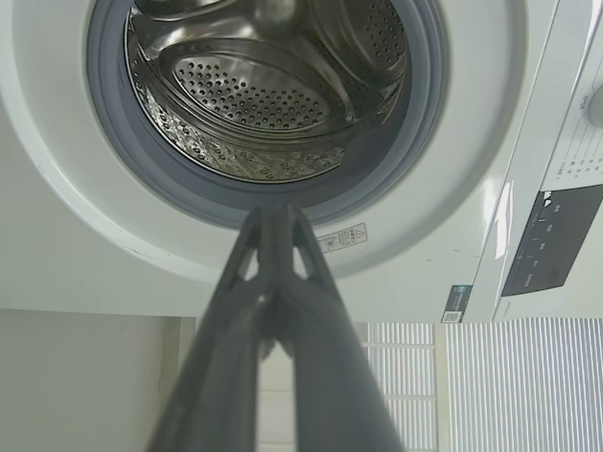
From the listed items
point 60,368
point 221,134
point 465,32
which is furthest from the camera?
point 60,368

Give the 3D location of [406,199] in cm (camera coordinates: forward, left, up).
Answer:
(51.9, -11.6, 2.9)

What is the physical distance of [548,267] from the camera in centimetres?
57.3

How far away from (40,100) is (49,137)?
0.04 meters

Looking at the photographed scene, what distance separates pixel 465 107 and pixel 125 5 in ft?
1.09

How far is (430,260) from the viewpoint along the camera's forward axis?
55.0 centimetres

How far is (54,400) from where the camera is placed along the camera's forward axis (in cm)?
99.9

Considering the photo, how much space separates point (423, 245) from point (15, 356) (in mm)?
770

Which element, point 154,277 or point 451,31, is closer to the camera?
point 451,31

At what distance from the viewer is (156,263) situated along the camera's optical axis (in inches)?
22.39

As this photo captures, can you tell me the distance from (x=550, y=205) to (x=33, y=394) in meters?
0.96

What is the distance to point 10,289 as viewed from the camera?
597 mm

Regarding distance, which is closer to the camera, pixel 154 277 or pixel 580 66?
pixel 580 66

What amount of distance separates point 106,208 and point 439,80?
0.38 meters

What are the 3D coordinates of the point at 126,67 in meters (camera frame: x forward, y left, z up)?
(0.447, 0.174, 0.157)

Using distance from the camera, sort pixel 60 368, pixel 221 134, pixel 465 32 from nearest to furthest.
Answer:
pixel 465 32 < pixel 221 134 < pixel 60 368

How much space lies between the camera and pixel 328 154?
0.50m

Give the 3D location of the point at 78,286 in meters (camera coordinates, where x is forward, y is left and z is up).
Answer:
(0.589, 0.283, -0.077)

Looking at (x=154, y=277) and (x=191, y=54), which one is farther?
(x=154, y=277)

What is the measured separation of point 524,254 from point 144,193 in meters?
0.44

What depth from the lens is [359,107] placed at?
18.36 inches

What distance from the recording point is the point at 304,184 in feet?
1.72

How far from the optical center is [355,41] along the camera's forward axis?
433mm
